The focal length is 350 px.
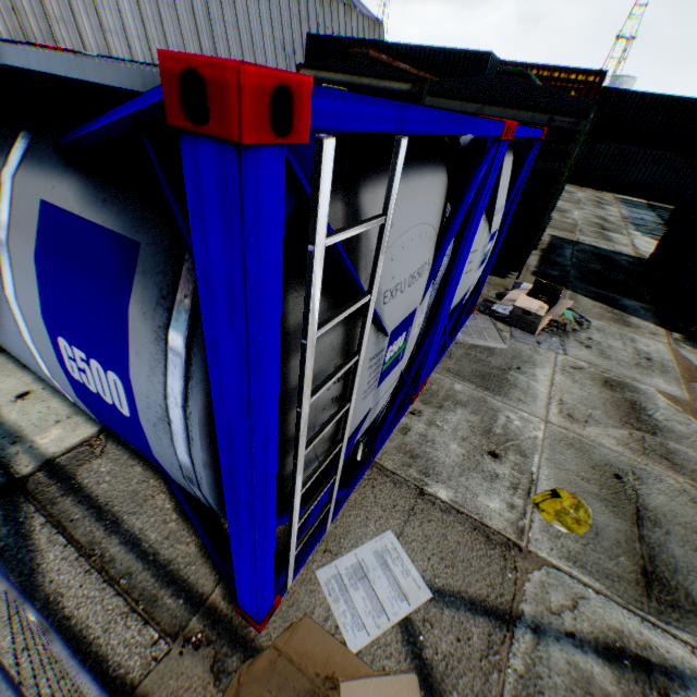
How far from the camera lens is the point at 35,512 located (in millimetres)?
2781

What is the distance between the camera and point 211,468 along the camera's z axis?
1.66 m

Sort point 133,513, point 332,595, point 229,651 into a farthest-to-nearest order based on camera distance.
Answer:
1. point 133,513
2. point 332,595
3. point 229,651

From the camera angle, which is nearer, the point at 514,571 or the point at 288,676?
the point at 288,676

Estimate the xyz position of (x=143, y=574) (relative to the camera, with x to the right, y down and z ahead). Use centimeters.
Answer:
(-150, 165, 254)

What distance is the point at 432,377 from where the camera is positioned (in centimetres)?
490

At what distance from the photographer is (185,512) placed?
9.64 feet

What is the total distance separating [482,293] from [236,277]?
24.3 feet

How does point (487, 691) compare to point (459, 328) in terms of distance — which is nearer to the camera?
point (487, 691)

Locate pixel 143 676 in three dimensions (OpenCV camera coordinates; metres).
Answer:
(-1.25, 1.99, 2.12)

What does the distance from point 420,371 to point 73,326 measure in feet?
10.9

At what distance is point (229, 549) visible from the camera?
2633mm

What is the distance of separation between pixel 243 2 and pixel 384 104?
3967 cm

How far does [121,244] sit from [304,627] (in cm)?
264

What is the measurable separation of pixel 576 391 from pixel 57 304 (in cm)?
591

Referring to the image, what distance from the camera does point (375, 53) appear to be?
8023mm

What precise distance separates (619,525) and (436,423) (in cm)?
195

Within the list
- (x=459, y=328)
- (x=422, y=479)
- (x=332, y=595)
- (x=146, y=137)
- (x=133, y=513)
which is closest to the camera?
(x=146, y=137)

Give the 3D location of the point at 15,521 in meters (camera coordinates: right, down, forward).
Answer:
(-2.59, 1.34, 2.71)

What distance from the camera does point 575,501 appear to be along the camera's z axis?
355 centimetres

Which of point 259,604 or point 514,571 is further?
point 514,571

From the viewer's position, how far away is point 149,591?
8.08 ft

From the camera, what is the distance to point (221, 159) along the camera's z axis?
0.75m
